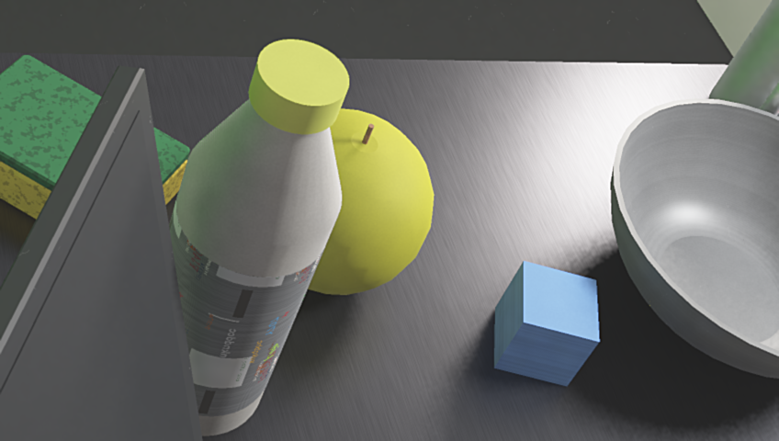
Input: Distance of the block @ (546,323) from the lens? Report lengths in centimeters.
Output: The distance from the camera to the block @ (546,323) is 56.1 cm.
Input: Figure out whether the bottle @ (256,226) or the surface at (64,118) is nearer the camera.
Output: Between the surface at (64,118) and the bottle @ (256,226), the one more in the foreground is the bottle @ (256,226).
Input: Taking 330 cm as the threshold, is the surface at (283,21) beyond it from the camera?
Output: no
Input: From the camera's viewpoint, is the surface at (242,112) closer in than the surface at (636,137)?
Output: yes
